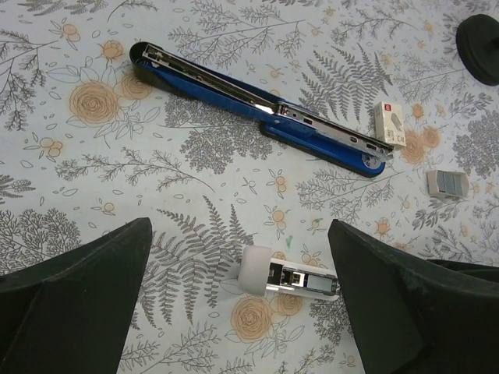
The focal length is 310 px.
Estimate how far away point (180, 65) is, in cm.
27.0
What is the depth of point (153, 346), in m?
0.25
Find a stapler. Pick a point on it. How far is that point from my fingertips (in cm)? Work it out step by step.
Where the fingertips would meet: at (240, 226), depth ≈ 14.9 cm
Stapler: at (284, 121), depth ≈ 29.7 cm
Ahead = object depth − fingertip depth = 29.7 − 14.9 = 14.8 cm
Right of the fingertips ≈ 4.2 cm
Down from the fingertips ≈ -8.5 cm
Straight-line distance = √(ahead² + right² + down²) = √(14.8² + 4.2² + (-8.5)²) = 17.6 cm
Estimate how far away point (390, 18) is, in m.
0.42
